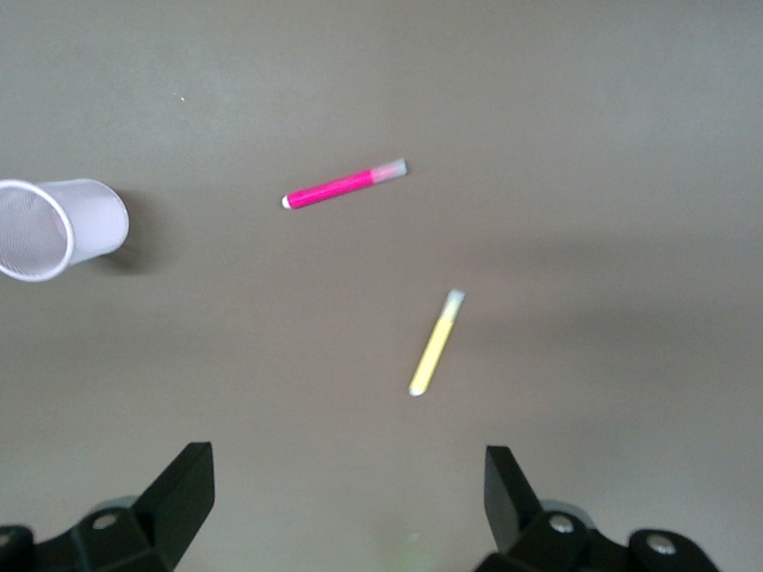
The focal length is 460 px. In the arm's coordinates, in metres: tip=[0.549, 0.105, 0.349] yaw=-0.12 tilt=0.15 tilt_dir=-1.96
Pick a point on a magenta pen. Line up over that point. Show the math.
Magenta pen: at (346, 186)
Where the gripper would land: (383, 259)
Gap right in the image ≈ -0.039 m
Gap up in the image ≈ 0.079 m
Image right, in the arm's axes = (cos(yaw), sin(yaw)) = (cos(-0.12), sin(-0.12)) = (0.993, -0.120)
Image up, in the arm's axes = (-sin(yaw), cos(yaw)) = (0.120, 0.993)
Move = gap right × image right + gap up × image up = -0.039 × (0.993, -0.120) + 0.079 × (0.120, 0.993) = (-0.029, 0.083) m
New position = tip + move = (0.549, 0.105) + (-0.029, 0.083) = (0.520, 0.188) m
Distance to move = √((-0.029)² + 0.083²) = 0.088 m
Lined up before moving (within 0.02 m)? 0.088 ≥ 0.02, so no
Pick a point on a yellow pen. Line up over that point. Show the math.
Yellow pen: at (434, 343)
Where the gripper would land: (383, 259)
Gap right in the image ≈ 0.057 m
Gap up in the image ≈ -0.098 m
Image right, in the arm's axes = (cos(yaw), sin(yaw)) = (cos(-0.12), sin(-0.12)) = (0.993, -0.120)
Image up, in the arm's axes = (-sin(yaw), cos(yaw)) = (0.120, 0.993)
Move = gap right × image right + gap up × image up = 0.057 × (0.993, -0.120) + (-0.098) × (0.120, 0.993) = (0.045, -0.104) m
New position = tip + move = (0.549, 0.105) + (0.045, -0.104) = (0.594, 0.001) m
Distance to move = √(0.045² + (-0.104)²) = 0.113 m
Lined up before moving (within 0.02 m)? 0.113 ≥ 0.02, so no
